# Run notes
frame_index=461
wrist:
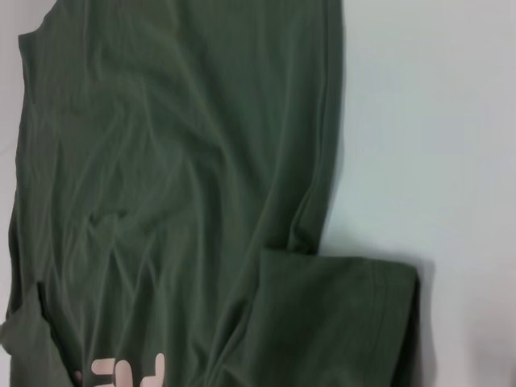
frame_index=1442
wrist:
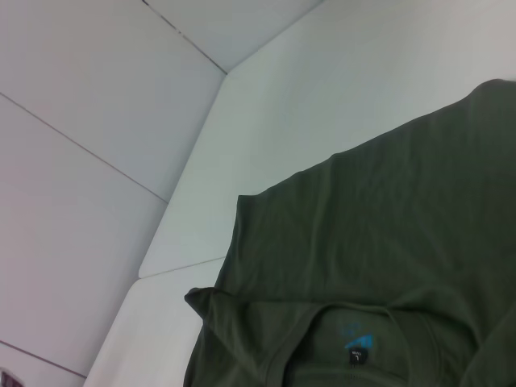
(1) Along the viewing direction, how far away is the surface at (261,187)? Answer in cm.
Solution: 76.6
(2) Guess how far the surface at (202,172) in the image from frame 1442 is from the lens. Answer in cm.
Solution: 100.3
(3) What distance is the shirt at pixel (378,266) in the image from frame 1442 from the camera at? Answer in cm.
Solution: 47.9
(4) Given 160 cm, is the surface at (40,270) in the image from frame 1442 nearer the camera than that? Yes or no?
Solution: yes
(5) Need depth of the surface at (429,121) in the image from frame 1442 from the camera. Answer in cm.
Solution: 54.1
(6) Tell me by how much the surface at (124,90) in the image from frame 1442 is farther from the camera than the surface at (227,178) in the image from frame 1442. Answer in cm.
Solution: 18.6
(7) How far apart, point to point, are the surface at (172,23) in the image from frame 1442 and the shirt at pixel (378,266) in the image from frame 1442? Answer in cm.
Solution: 89.2
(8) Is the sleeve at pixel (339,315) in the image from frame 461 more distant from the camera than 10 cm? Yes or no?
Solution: yes
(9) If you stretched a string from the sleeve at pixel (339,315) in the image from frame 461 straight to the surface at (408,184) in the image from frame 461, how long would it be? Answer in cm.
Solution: 7.1
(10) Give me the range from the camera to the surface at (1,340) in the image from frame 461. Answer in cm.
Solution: 53.1
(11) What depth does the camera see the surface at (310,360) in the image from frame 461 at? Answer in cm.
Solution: 24.4
